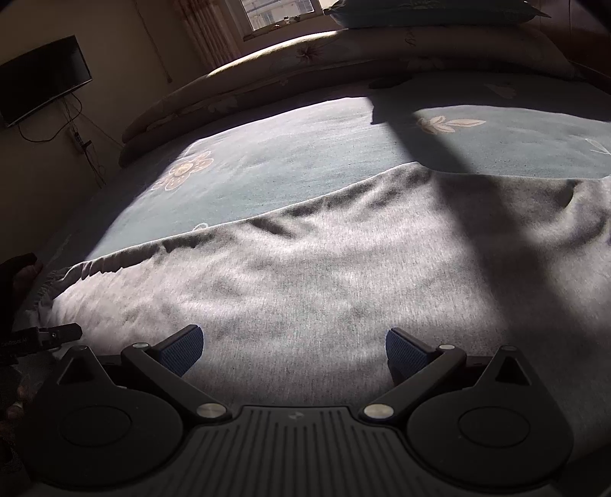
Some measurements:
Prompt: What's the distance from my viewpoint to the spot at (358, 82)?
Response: Around 733 mm.

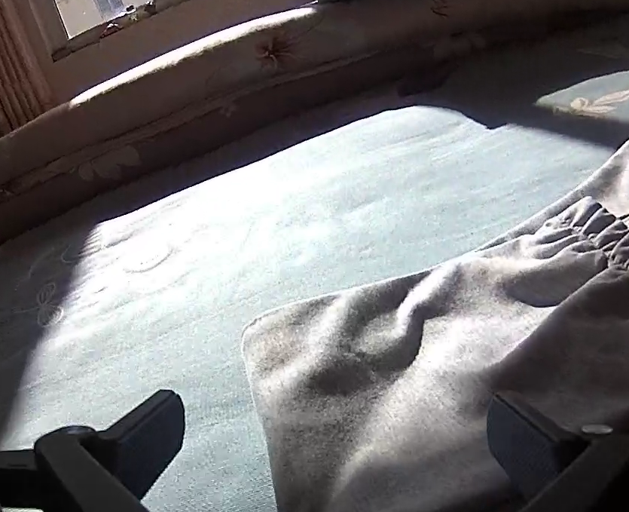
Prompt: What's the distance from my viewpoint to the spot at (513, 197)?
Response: Around 448 mm.

